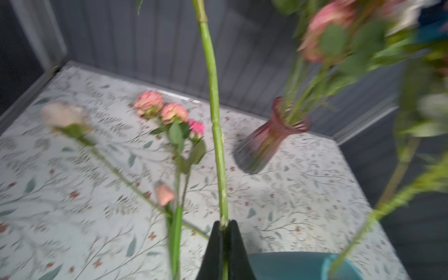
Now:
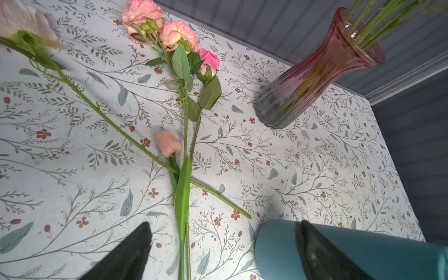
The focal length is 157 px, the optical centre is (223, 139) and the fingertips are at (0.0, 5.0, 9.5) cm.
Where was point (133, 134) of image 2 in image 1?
[138, 189]
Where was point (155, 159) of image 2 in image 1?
[154, 207]
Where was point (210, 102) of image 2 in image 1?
[197, 158]
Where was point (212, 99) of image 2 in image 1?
[199, 156]
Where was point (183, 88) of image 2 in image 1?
[176, 150]
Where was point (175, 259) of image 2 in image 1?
out of view
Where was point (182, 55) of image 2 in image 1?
[176, 127]
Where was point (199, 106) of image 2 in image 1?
[189, 162]
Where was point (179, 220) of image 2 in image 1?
[171, 259]
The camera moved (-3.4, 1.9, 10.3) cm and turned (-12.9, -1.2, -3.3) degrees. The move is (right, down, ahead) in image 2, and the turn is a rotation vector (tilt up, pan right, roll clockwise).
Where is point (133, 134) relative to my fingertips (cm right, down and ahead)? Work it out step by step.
Match in image 1: (138, 189)
Lens distortion: small, but non-square pixels can throw off triangulation
Depth by eye ~ 26.4 cm
Right of the camera = (x - centre x) * depth / focal length = (133 - 223) * 26.4 / 157 = -15.1 cm
Down from the camera = (y - centre y) * depth / focal length = (134 - 139) * 26.4 / 157 = -0.8 cm
Offset = (right, down, depth) - fingertips = (-15.1, -0.8, 26.4) - (0.0, 5.0, 9.5) = (-15.1, -5.8, 16.9) cm
Between the fingers? no
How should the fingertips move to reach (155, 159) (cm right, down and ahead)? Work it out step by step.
Match in image 1: (154, 207)
Lens distortion: small
With the camera's turn undone = (154, 207) rotated by (12.9, 1.2, 3.3) degrees = (160, 164)
Shift in x = 160 - 155 = 5 px, too small to triangulate
Depth by eye ~ 25.3 cm
Right of the camera ~ -11.1 cm
Down from the camera ~ 2.9 cm
Offset = (right, down, depth) - fingertips = (-11.1, 2.9, 25.3) - (0.0, 5.0, 9.5) = (-11.1, -2.1, 15.8) cm
Between the fingers? no
